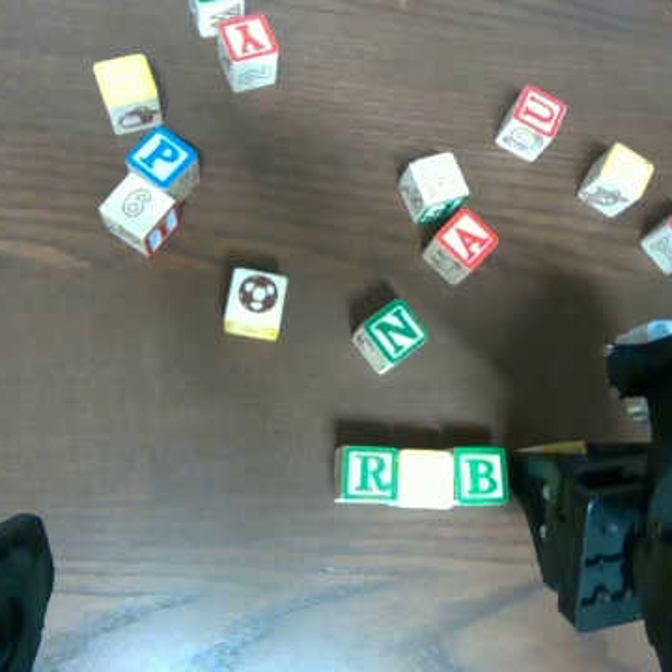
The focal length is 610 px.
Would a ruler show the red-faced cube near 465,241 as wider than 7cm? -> no
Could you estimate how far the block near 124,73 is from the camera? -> 34.7cm
